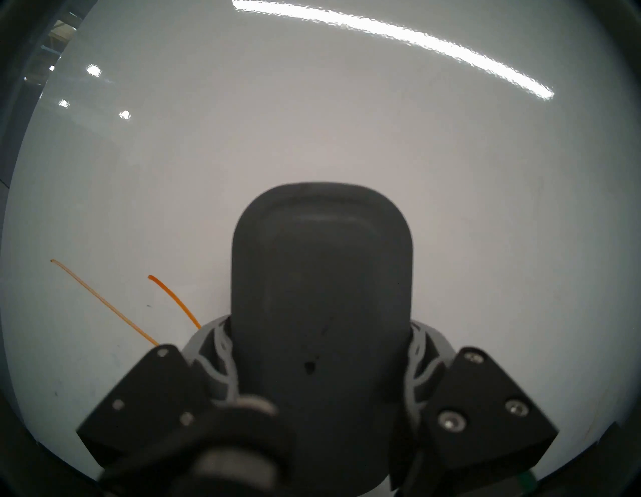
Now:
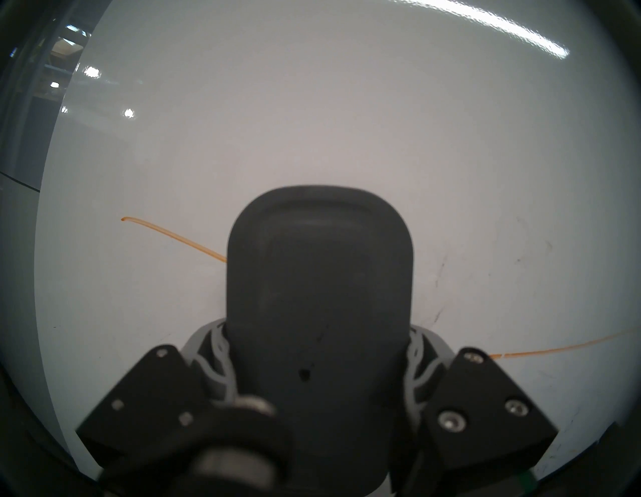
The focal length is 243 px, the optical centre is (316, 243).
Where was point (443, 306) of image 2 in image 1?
hidden
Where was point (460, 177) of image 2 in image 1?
hidden
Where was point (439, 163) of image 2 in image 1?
hidden
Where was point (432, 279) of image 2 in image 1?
hidden
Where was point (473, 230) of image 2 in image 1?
hidden
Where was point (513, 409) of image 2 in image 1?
on the gripper
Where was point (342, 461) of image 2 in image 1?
moved
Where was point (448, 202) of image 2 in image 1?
hidden
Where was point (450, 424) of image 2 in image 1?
on the gripper
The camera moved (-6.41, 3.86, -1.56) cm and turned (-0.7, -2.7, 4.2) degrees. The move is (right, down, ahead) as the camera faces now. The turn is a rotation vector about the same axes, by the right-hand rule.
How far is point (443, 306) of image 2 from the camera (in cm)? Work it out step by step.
Same point in image 1: hidden, so can't triangulate
Estimated depth ≈ 19.2 cm
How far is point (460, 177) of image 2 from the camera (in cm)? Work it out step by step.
Same point in image 1: hidden, so can't triangulate
Estimated depth ≈ 19.3 cm
